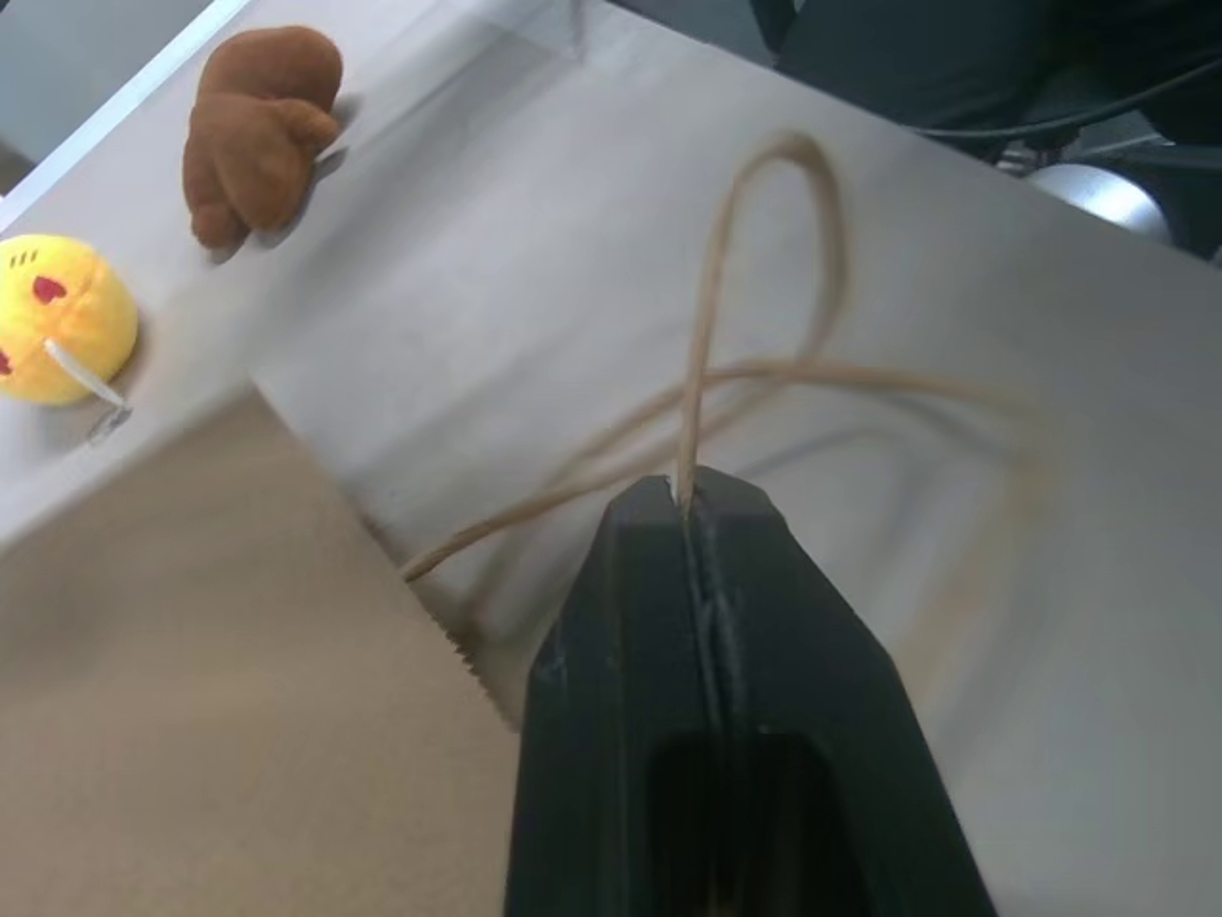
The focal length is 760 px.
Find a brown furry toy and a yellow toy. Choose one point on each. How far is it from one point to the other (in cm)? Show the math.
Brown furry toy: pixel (258, 125), depth ≈ 30.3 cm
Yellow toy: pixel (58, 316), depth ≈ 28.0 cm
Difference in the image plane ≈ 10.4 cm
Depth difference = 30.3 − 28.0 = 2.3 cm
Distance = √(difference in the image plane² + depth difference²) = √(10.4² + 2.3²) = 10.7 cm
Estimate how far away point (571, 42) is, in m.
0.26
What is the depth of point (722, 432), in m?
0.15
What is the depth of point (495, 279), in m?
0.21
